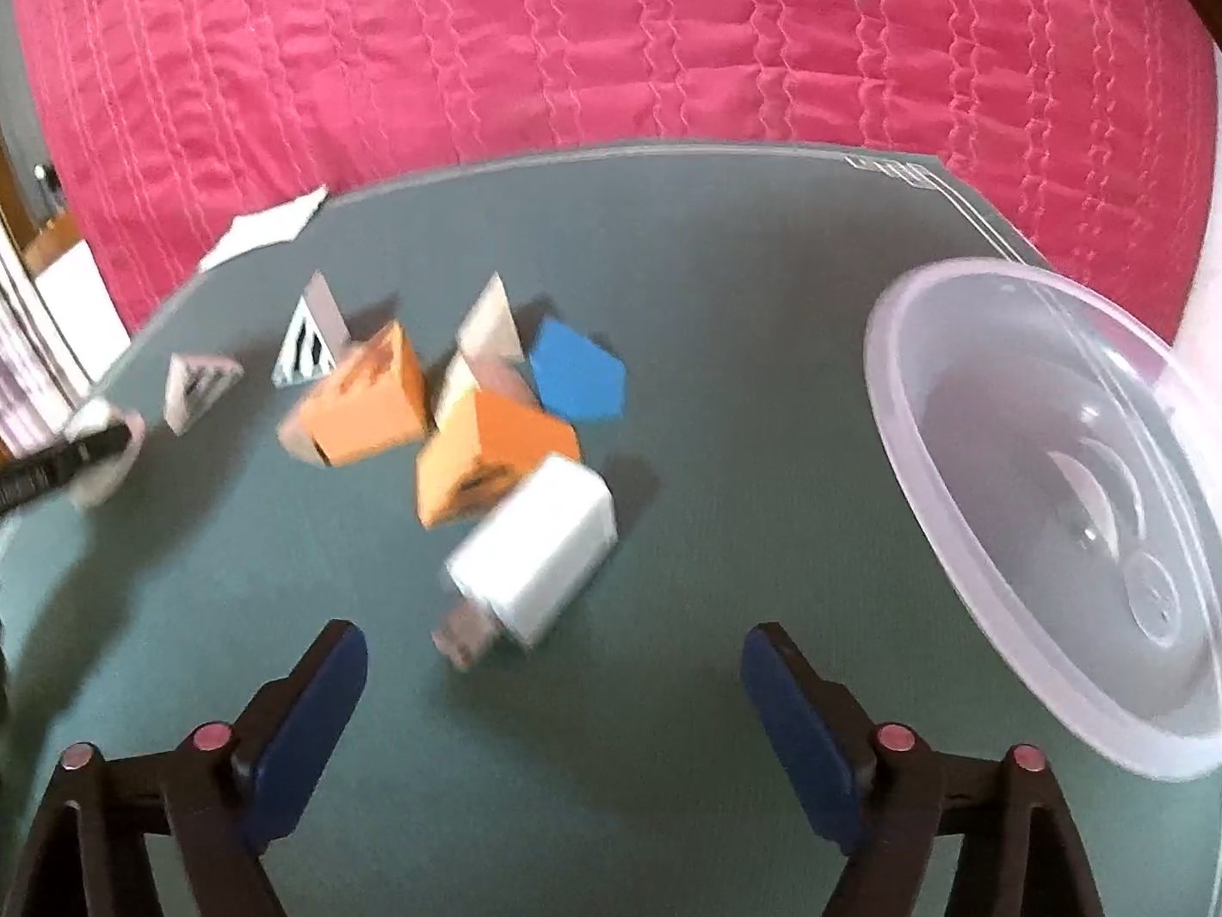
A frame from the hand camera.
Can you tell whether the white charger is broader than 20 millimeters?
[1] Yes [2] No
[1]

